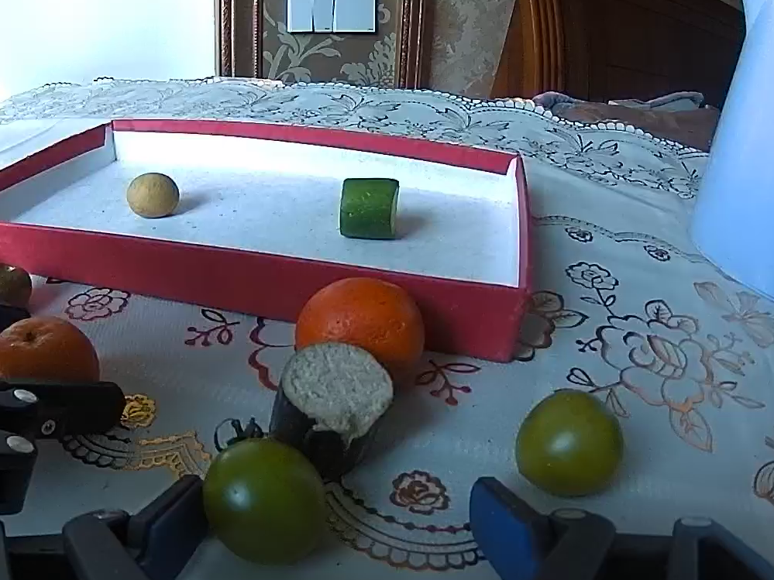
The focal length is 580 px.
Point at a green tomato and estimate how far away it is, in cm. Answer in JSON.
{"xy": [265, 506], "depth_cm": 13.4}
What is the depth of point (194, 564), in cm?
14.4
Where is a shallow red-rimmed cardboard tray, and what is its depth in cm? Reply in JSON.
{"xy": [472, 317], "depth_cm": 21.4}
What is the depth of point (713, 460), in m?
0.179
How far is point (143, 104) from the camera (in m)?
0.600
